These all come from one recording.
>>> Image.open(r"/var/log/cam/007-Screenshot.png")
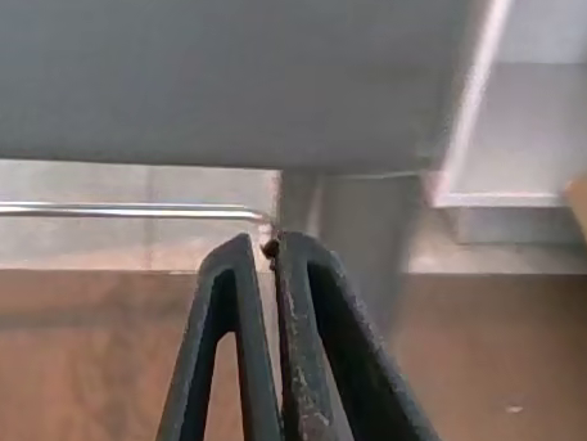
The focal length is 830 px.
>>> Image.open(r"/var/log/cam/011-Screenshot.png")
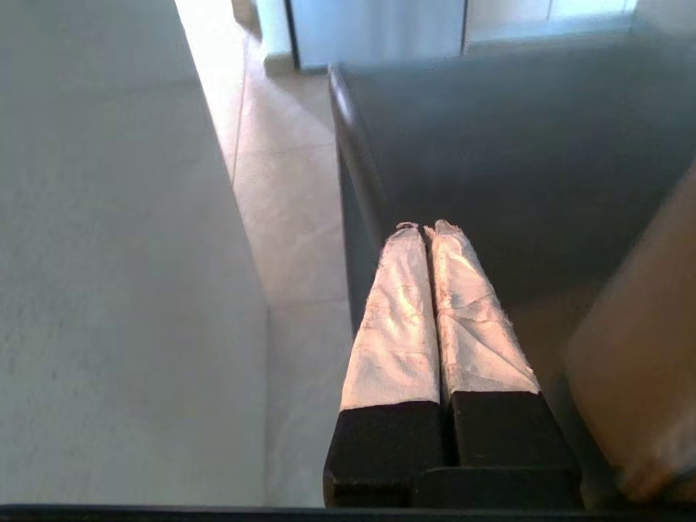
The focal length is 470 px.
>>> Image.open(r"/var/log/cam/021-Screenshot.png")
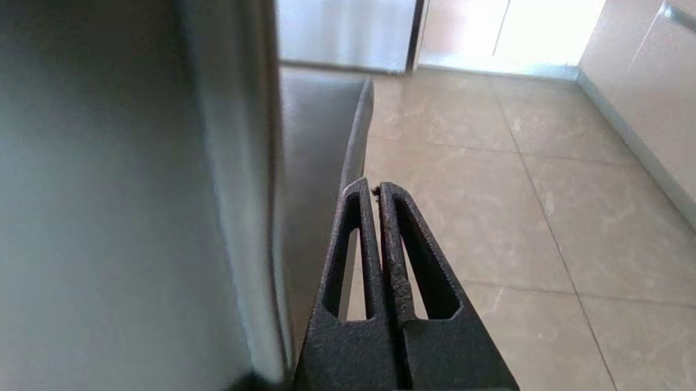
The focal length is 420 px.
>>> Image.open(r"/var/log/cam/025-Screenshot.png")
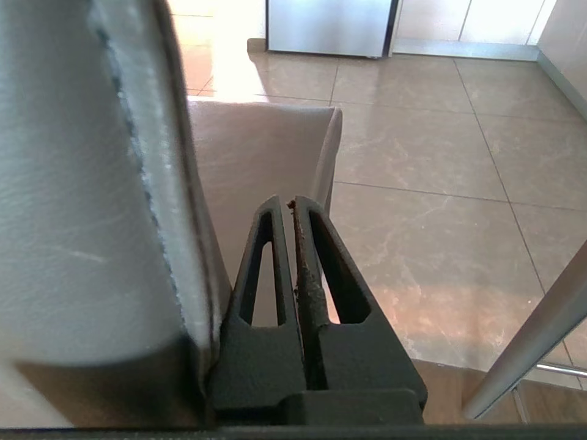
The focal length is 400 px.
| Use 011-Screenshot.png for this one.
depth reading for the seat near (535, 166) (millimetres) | 318 |
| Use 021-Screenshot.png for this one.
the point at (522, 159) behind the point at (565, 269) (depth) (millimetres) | 399 |
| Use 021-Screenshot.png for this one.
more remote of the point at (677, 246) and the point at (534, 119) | point at (534, 119) |
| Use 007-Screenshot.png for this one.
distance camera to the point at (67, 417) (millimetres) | 904 |
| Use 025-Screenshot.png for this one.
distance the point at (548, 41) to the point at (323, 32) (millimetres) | 1104 |
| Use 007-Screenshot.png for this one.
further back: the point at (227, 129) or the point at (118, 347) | point at (118, 347) |
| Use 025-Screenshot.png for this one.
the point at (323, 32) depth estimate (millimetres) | 2168 |
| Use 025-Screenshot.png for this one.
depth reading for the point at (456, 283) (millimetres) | 1058 |
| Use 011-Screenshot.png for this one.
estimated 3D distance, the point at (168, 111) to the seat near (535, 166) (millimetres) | 399 |
